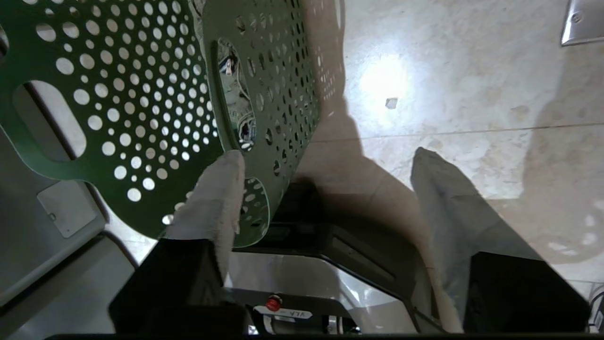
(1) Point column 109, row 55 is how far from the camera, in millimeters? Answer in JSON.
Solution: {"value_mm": 442}
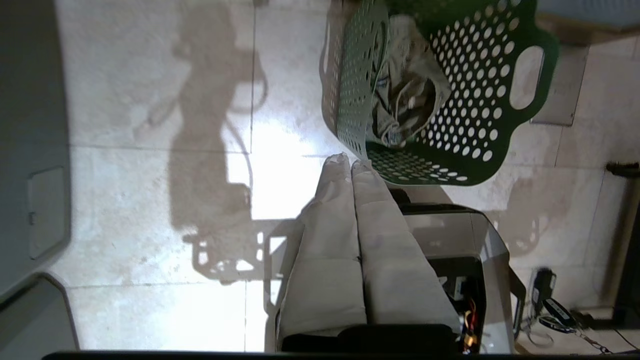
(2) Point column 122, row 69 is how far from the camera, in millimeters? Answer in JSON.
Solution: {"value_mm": 711}
